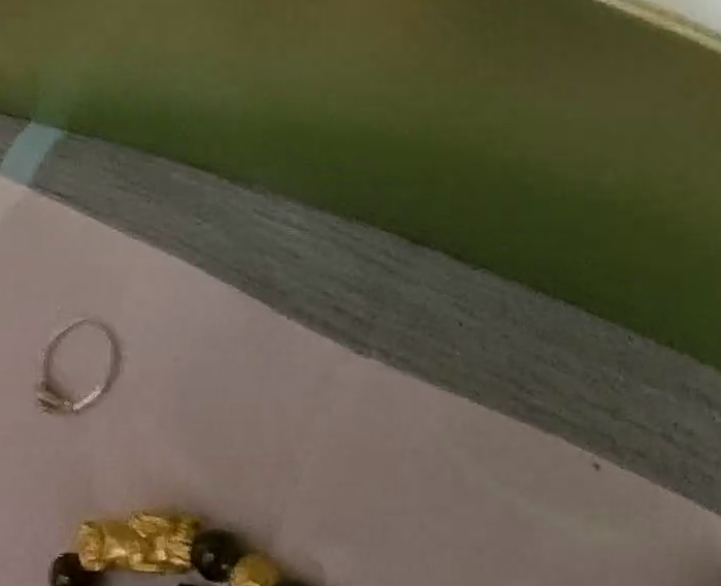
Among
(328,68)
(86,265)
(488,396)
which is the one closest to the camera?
(328,68)

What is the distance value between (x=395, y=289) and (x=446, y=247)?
13 millimetres

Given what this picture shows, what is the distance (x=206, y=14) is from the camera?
0.085m

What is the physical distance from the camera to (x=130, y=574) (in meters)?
0.108

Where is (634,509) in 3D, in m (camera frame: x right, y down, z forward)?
(0.049, 0.038, 0.102)

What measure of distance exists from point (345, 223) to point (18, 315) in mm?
78

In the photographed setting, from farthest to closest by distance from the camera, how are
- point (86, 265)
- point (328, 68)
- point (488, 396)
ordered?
1. point (86, 265)
2. point (488, 396)
3. point (328, 68)

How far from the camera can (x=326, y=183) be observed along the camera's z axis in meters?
0.120

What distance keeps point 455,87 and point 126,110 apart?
7.9 cm

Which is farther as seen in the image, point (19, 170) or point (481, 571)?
point (19, 170)

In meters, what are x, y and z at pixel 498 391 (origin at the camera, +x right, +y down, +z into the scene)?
(0.025, 0.018, 0.113)

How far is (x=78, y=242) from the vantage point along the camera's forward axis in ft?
0.451

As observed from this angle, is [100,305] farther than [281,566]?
Yes

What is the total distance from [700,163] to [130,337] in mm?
109

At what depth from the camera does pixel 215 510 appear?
111 mm

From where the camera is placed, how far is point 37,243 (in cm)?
13.9

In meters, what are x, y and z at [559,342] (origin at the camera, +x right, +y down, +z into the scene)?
(0.037, 0.009, 0.116)

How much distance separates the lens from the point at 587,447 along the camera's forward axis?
0.107 meters

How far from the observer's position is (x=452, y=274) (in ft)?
0.404

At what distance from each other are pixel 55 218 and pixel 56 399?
0.045 metres

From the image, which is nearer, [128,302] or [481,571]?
[481,571]

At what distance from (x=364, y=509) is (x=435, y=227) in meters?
0.053

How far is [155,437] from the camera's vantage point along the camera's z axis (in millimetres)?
118
